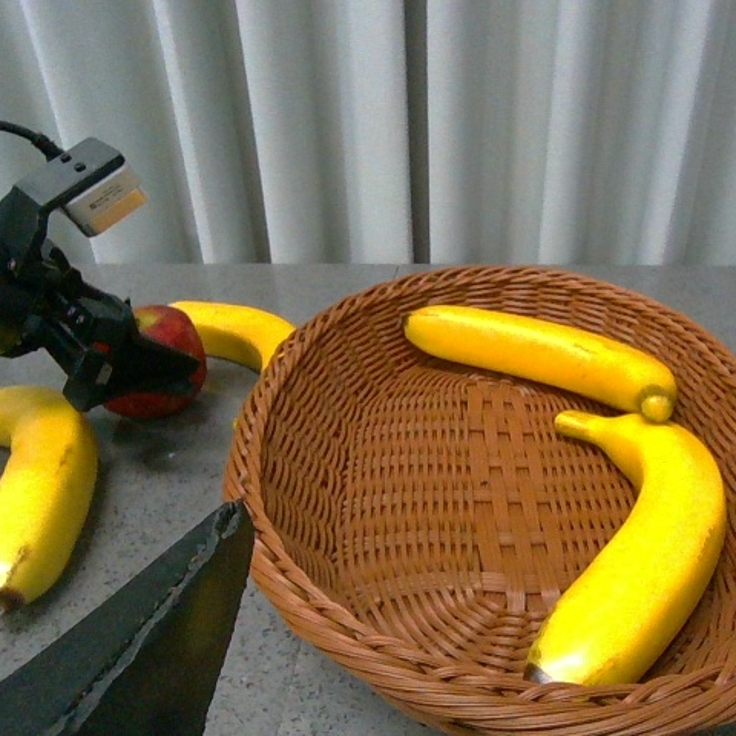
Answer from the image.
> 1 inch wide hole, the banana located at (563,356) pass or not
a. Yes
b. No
b.
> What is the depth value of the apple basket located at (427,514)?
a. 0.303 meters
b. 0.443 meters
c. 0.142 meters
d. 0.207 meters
a.
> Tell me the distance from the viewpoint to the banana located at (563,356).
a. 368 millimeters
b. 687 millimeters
a.
